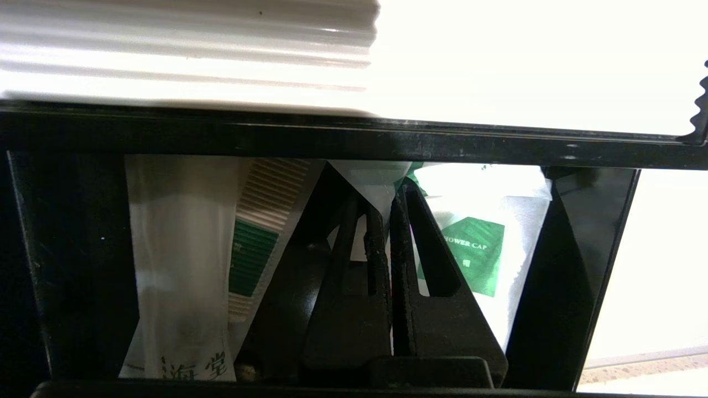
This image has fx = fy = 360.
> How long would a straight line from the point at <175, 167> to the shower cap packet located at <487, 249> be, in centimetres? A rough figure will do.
14 centimetres
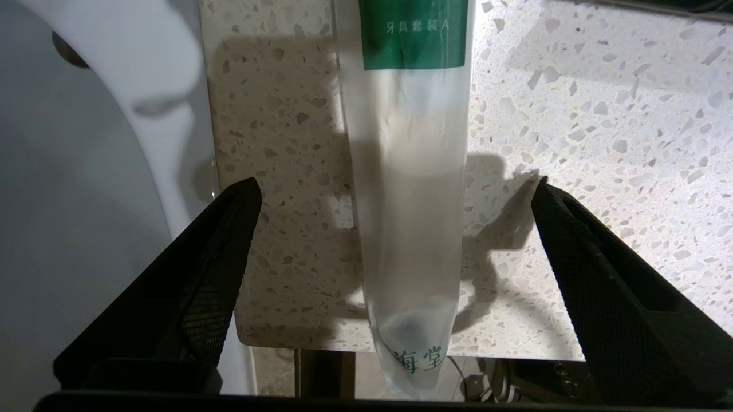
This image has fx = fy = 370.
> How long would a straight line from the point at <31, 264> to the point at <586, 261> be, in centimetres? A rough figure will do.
127 centimetres
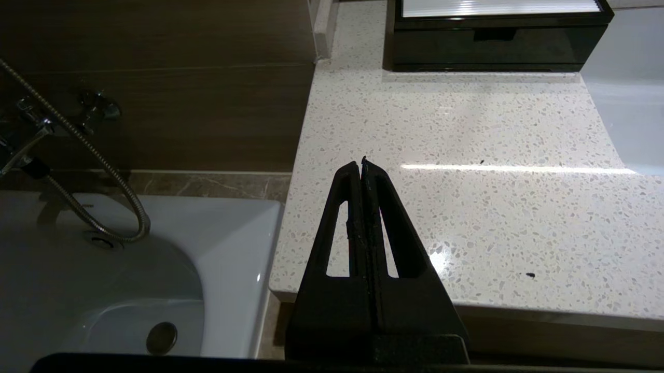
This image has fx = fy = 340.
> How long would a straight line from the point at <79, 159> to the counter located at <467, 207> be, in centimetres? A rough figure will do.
78 centimetres
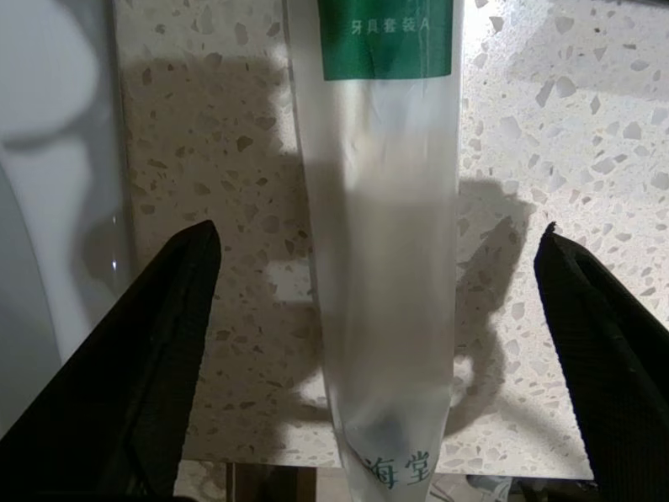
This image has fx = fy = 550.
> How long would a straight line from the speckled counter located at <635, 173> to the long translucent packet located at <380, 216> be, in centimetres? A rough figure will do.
7 centimetres
